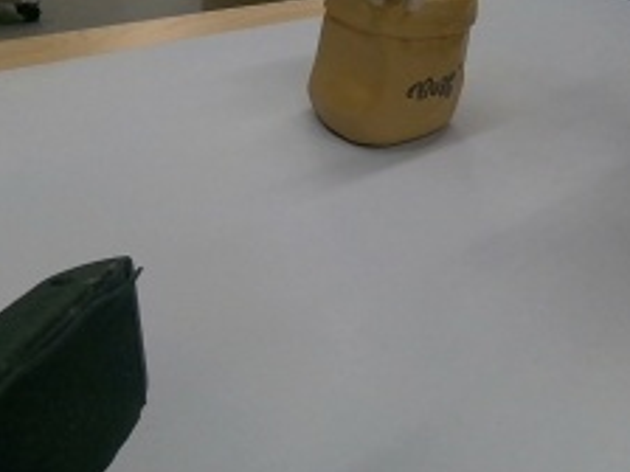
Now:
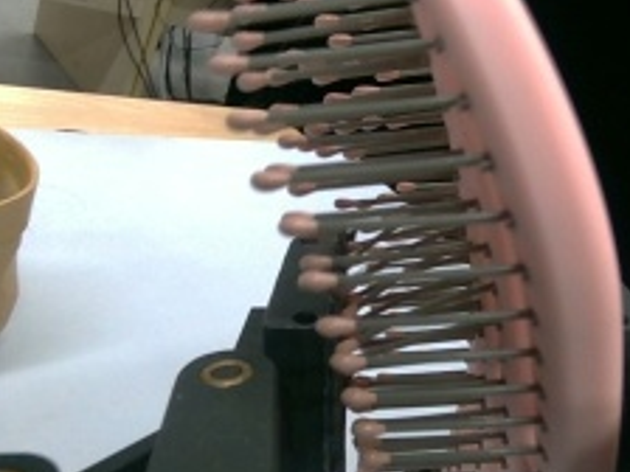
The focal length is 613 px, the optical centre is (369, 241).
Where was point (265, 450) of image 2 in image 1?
on the gripper
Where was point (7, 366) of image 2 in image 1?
[468, 134]
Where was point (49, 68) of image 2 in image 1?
hidden
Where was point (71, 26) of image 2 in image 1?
out of view
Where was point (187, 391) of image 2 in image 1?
on the gripper
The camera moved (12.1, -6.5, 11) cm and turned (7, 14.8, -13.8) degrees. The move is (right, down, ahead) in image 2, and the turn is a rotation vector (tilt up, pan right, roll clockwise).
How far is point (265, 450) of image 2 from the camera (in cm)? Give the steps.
Same point in image 1: it moves with the camera, so can't triangulate
Depth by eye ≈ 6.1 cm
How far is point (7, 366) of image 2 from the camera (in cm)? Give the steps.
Same point in image 1: (468, 134)
Lens distortion: small
Corrected for the turn = (468, 134) rotated by (-7, -14.8, 13.8) degrees = (323, 218)
Parallax in x = 323 - 7 = 316 px
Pixels from centre = 323 - 369 = -46 px
Depth = (focal length * move right - pixels from centre * move ahead) / parallax = (613 * 12.1 - (-46) * 11) / 316 = (7417.3 - (-506)) / 316 = 7923.3 / 316 = 25.1 cm
